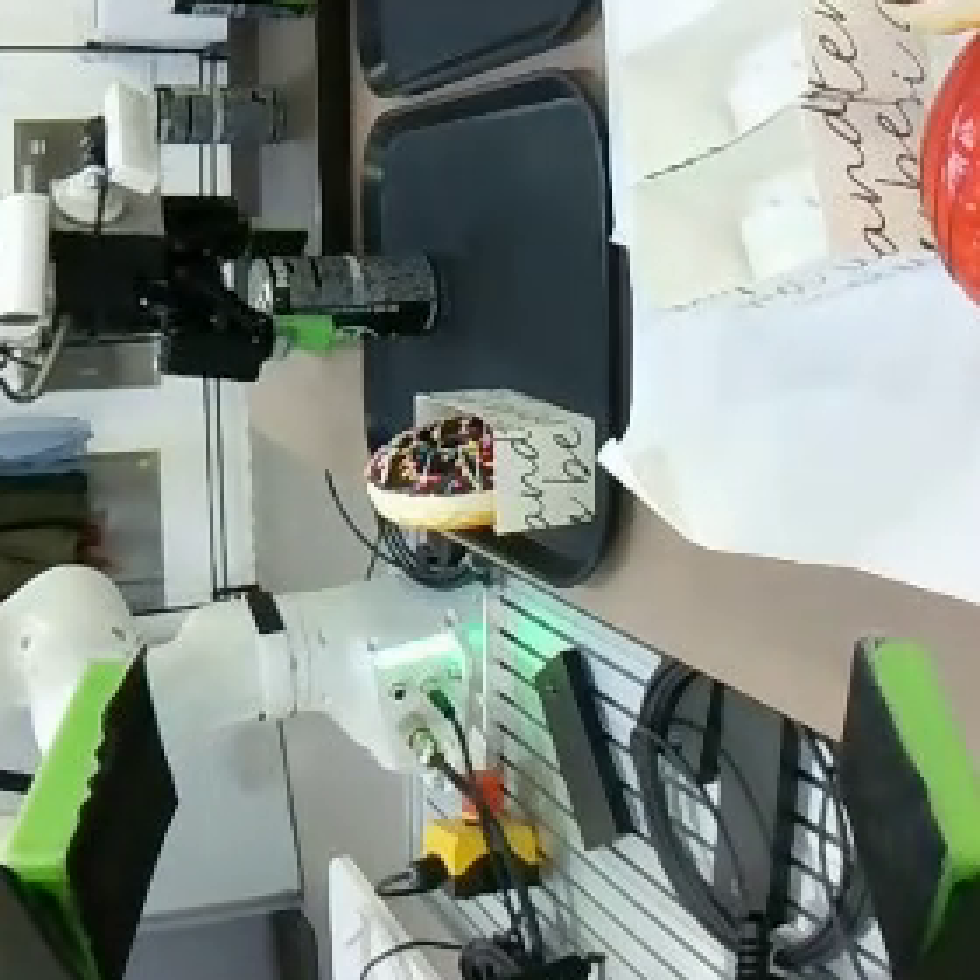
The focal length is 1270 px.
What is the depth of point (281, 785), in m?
4.287
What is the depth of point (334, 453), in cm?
100.5
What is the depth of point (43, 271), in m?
0.662
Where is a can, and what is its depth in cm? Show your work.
Location: (365, 292)
Edges: (246, 295), (439, 295)
Span in the image = 439 − 246 = 193 px
Actual span ≈ 12.2 cm
Distance from the camera = focal length × actual span / span in the image = 1270 × 12.2 / 193 = 80.3 cm
